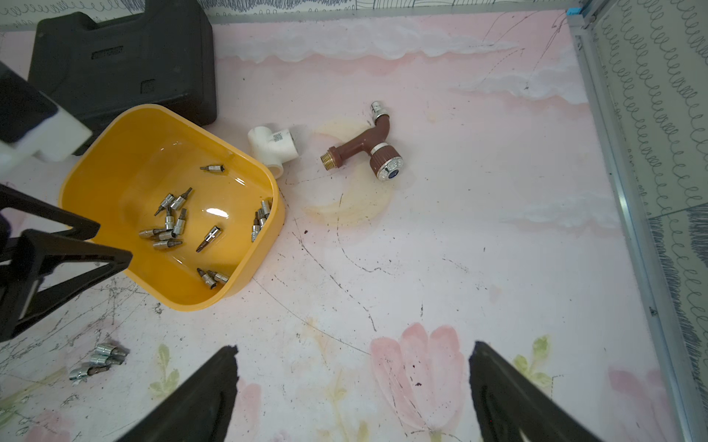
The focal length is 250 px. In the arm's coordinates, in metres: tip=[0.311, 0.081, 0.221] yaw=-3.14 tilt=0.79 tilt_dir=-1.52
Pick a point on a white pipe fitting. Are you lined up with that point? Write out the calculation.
White pipe fitting: pixel (274, 151)
Where the gripper would land if lowered vertically: (359, 323)
Offset right in the image: about -0.109 m
Offset up in the image: about 0.191 m
Image right, in the arm's axes = (cos(yaw), sin(yaw)) = (cos(-3.14), sin(-3.14)) = (-1.000, -0.002)
Image up, in the arm's axes = (-sin(yaw), cos(yaw)) = (0.002, -1.000)
Move = offset right * image right + offset up * image up = -0.109 * (-1.000, -0.002) + 0.191 * (0.002, -1.000) = (0.109, -0.191) m
Target = tip + move = (0.311, 0.081) + (0.109, -0.191) = (0.420, -0.110) m
Distance to move = sqrt(0.109^2 + (-0.191)^2) = 0.220 m
Lined up (within 0.02 m)? 0.220 >= 0.02, so no
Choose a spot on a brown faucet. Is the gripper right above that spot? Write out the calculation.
Brown faucet: pixel (370, 141)
Where the gripper would land if lowered vertically: (359, 323)
Offset right in the image: about 0.014 m
Offset up in the image: about 0.207 m
Image right, in the arm's axes = (cos(yaw), sin(yaw)) = (cos(-3.14), sin(-3.14)) = (-1.000, -0.002)
Image up, in the arm's axes = (-sin(yaw), cos(yaw)) = (0.002, -1.000)
Move = offset right * image right + offset up * image up = 0.014 * (-1.000, -0.002) + 0.207 * (0.002, -1.000) = (-0.014, -0.207) m
Target = tip + move = (0.311, 0.081) + (-0.014, -0.207) = (0.297, -0.126) m
Distance to move = sqrt((-0.014)^2 + (-0.207)^2) = 0.207 m
Lined up (within 0.02 m)? 0.207 >= 0.02, so no
